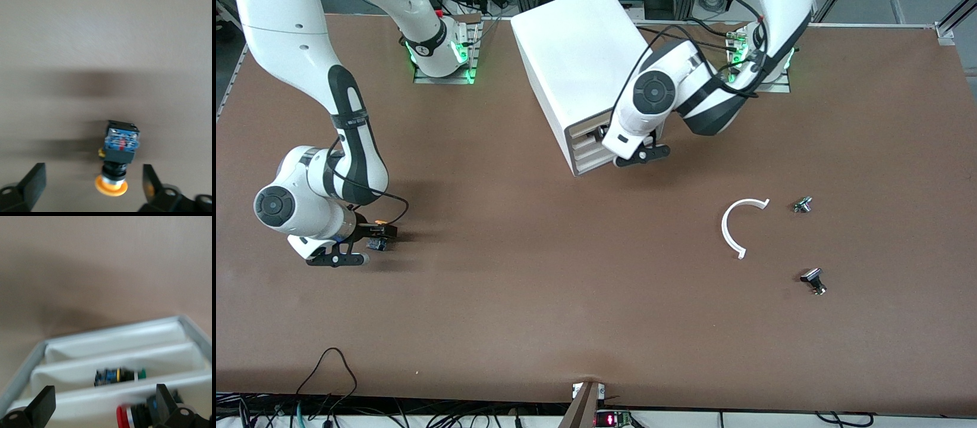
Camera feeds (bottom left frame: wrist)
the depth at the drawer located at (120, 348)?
Maybe 323 mm.

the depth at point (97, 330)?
Maybe 333 mm.

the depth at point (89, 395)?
Maybe 199 mm.

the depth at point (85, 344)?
Maybe 330 mm.

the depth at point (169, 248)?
Maybe 265 mm.

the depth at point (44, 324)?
Maybe 337 mm.

